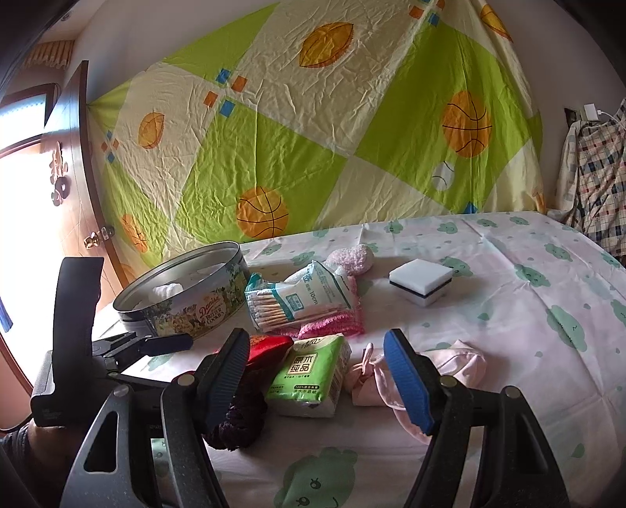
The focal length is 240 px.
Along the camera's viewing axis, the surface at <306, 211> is 23.1 inches out.
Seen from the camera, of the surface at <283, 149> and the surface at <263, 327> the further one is the surface at <283, 149>.
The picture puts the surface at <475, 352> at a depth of 5.8 inches.
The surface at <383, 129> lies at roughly 17.7 inches from the camera.
